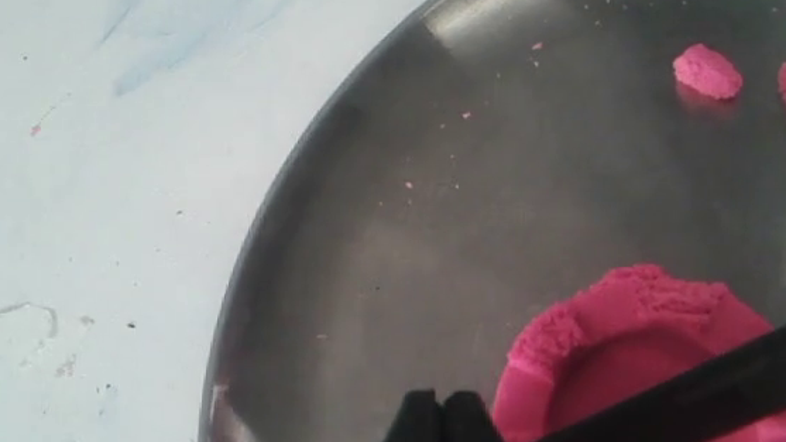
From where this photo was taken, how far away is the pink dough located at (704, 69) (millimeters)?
Roughly 172 mm from the viewpoint.
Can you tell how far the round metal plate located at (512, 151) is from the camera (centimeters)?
About 18.8 cm.
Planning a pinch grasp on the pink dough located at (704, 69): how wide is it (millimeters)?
11 mm or so.
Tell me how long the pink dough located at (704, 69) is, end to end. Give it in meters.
It comes to about 0.017 m.
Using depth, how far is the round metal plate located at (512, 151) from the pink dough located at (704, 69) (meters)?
Looks like 0.051 m.
